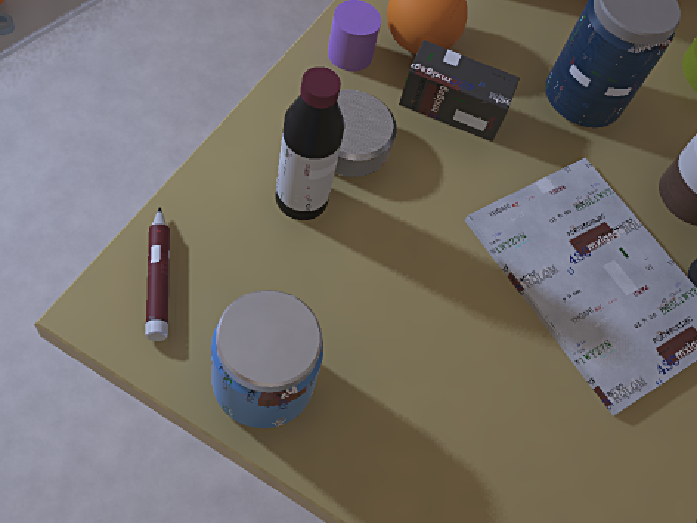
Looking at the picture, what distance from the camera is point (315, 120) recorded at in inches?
24.52

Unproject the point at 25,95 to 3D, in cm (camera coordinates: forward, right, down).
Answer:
(184.2, -75.0, -38.5)

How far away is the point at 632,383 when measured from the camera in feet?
2.260

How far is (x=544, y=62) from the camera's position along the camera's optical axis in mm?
880

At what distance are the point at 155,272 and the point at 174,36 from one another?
1.478 metres

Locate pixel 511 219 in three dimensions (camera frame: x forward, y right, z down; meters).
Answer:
(0.757, 0.157, -0.040)

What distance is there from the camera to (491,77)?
787mm

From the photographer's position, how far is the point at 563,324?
2.323ft

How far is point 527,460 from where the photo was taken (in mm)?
649

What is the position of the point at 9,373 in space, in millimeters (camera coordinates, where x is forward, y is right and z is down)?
(1514, -659, 217)

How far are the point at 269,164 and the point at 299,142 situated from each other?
0.410 feet

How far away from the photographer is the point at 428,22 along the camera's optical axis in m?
0.798

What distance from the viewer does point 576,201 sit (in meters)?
0.780

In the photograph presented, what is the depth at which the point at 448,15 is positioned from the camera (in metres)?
0.799
